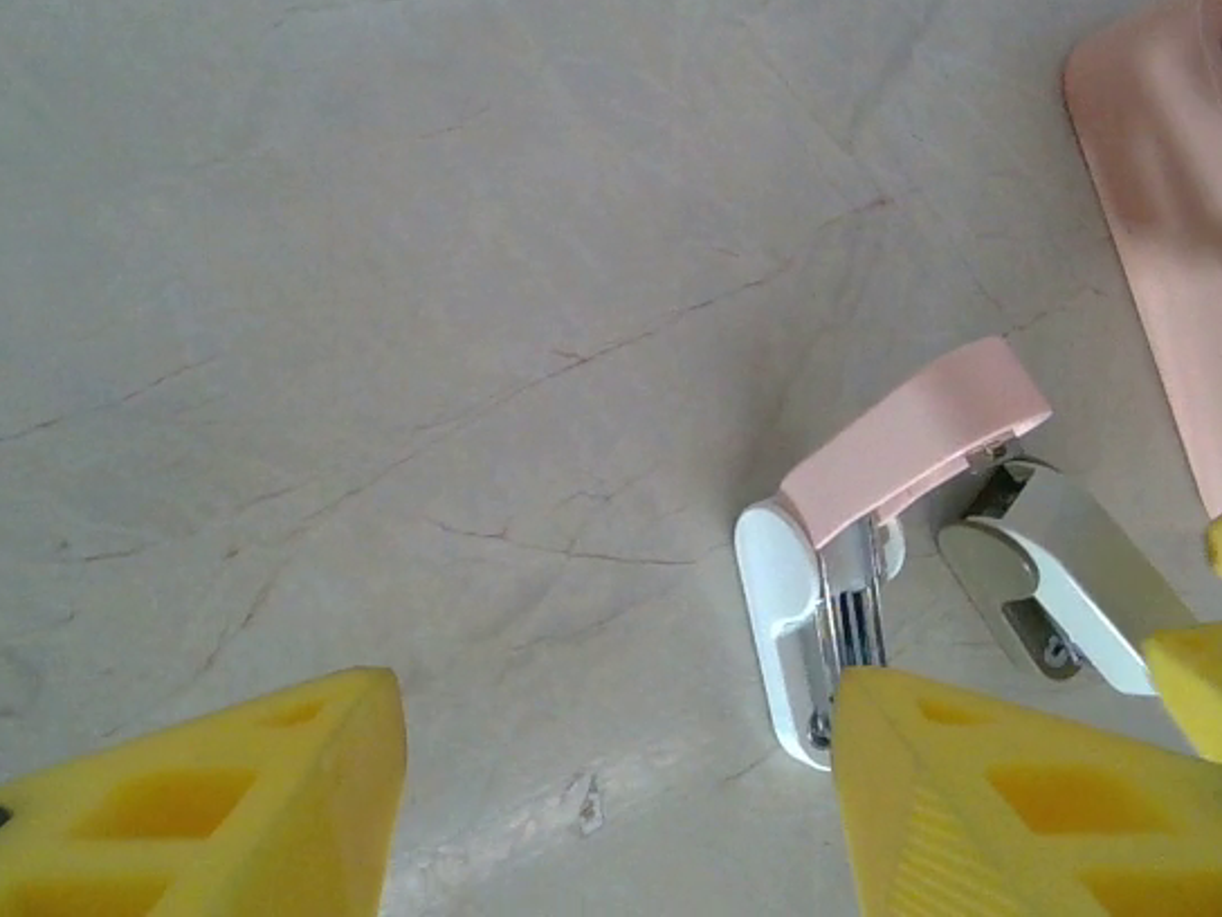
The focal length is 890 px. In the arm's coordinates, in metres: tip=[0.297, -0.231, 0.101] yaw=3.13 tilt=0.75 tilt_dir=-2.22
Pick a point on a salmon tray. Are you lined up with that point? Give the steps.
Salmon tray: pixel (1164, 243)
Spot straight below the gripper: (402, 617)
Error right in the image ≈ 0.213 m
Error up in the image ≈ 0.093 m
Image right, in the arm's axes = (cos(yaw), sin(yaw)) = (cos(3.13), sin(3.13)) = (-1.000, 0.012)
Image up, in the arm's axes = (-sin(yaw), cos(yaw)) = (-0.012, -1.000)
Move = error right · image right + error up · image up = 0.213 · (-1.000, 0.012) + 0.093 · (-0.012, -1.000) = (-0.214, -0.090) m
New position = tip + move = (0.297, -0.231) + (-0.214, -0.090) = (0.083, -0.321) m
Length of the move = √((-0.214)² + (-0.090)²) = 0.232 m
Lined up (within 0.02 m)? 0.232 ≥ 0.02, so no
